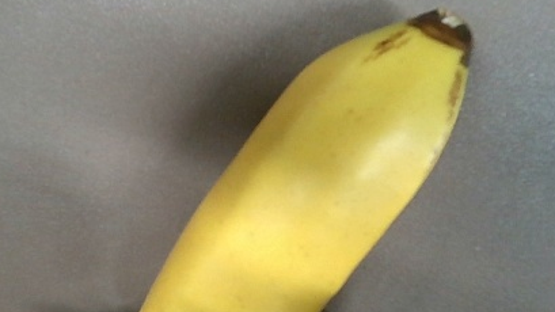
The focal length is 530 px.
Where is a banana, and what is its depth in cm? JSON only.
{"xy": [354, 136], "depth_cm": 10.4}
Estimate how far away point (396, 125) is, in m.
0.104
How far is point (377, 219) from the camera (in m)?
0.110
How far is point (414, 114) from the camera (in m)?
0.104
